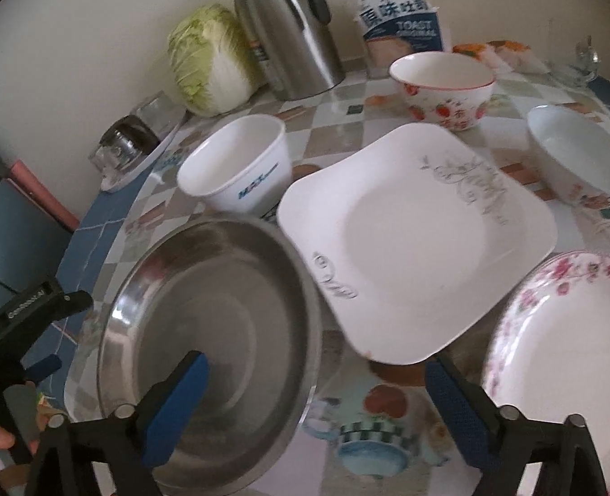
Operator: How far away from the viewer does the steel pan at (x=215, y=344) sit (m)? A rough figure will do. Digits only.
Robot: 0.21
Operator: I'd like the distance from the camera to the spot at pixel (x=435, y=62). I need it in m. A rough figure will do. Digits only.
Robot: 0.25
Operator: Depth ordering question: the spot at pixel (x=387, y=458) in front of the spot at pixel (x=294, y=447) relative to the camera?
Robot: Yes
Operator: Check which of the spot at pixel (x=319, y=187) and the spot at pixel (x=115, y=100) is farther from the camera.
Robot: spot at pixel (x=115, y=100)
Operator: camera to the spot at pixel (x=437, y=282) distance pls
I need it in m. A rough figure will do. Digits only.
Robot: 0.17
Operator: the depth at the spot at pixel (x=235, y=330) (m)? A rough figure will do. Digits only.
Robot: 0.21
